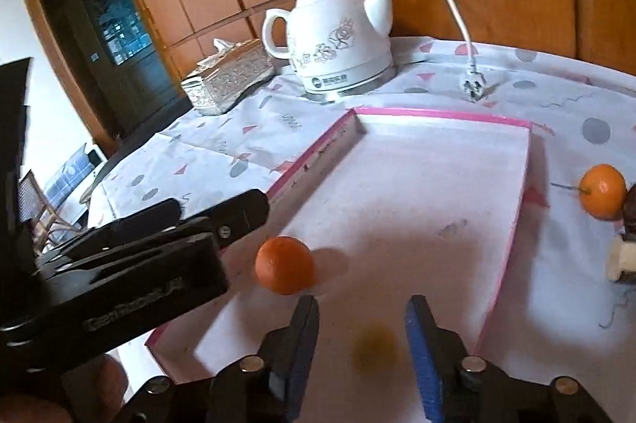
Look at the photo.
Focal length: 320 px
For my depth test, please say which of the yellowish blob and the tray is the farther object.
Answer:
the tray
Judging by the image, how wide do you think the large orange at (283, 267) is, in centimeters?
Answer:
3.8 centimeters
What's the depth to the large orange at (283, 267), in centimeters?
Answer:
18.9 centimeters
